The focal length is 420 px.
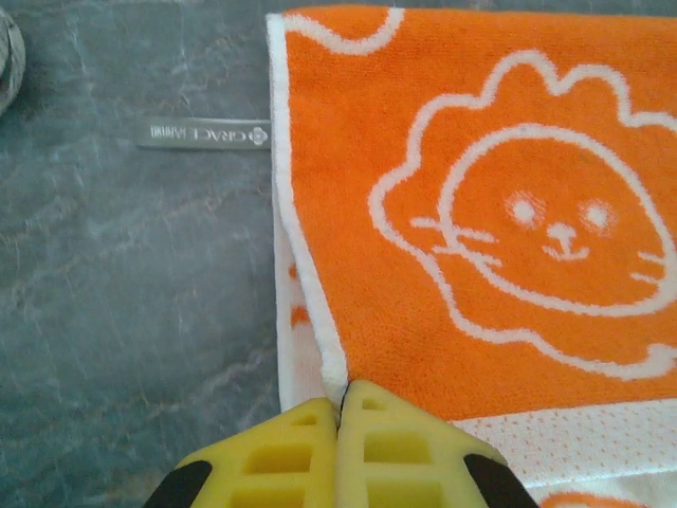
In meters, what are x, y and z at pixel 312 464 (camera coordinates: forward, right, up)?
(0.064, -0.003, -0.032)

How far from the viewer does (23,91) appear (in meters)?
0.168

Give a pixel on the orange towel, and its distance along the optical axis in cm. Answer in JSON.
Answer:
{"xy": [497, 307], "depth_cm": 16.7}

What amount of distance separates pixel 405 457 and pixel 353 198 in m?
0.112

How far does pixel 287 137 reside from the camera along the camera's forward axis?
162 millimetres

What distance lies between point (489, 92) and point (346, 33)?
0.068 meters

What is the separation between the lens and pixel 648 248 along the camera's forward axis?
0.183 meters

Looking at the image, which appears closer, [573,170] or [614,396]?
[614,396]

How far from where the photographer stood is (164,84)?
0.574ft

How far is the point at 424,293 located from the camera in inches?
6.28

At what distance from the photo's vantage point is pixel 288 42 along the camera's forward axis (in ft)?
0.535

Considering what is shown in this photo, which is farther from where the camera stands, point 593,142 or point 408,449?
point 593,142

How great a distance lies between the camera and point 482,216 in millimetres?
176

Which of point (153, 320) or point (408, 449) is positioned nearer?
point (408, 449)

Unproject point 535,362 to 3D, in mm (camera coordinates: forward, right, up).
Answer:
(164, 80, -43)

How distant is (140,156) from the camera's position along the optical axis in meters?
0.173

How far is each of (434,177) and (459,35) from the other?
6.2 cm

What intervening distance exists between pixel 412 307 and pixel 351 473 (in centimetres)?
9.9
